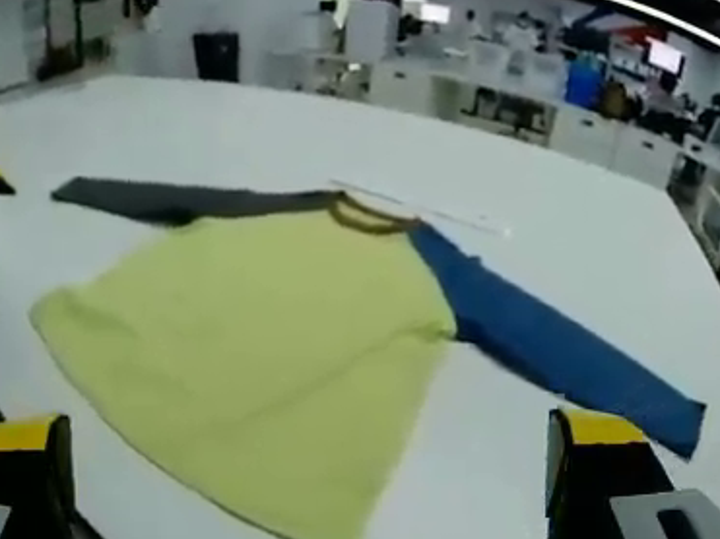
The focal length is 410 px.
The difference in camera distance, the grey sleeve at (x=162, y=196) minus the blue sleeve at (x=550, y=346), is 17.6 centimeters.
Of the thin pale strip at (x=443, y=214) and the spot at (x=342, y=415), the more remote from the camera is the thin pale strip at (x=443, y=214).
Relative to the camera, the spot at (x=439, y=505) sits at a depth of 24.7 centimeters.
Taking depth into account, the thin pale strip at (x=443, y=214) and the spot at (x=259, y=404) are 41.9 centimeters apart.
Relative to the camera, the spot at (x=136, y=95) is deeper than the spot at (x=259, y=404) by 88.7 centimeters.
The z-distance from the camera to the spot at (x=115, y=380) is 28.8 centimeters.
